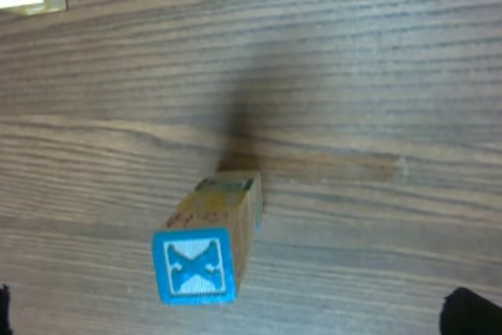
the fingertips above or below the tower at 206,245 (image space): Below.
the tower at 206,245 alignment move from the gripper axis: Left by 1.2 centimetres, down by 3.1 centimetres.
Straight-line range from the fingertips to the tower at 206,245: 7.1 centimetres.
